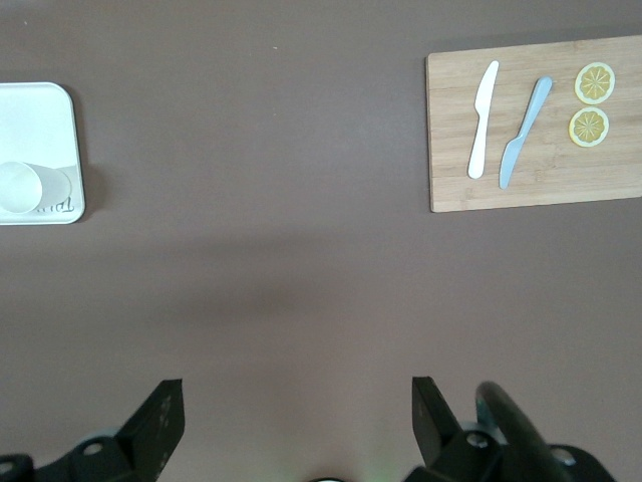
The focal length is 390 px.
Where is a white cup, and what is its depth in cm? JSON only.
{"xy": [30, 186], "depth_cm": 56.8}
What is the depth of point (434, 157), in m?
0.60
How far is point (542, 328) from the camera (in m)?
0.66
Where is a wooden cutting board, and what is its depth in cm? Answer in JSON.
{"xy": [556, 171], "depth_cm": 60.4}
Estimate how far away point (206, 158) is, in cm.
62.1
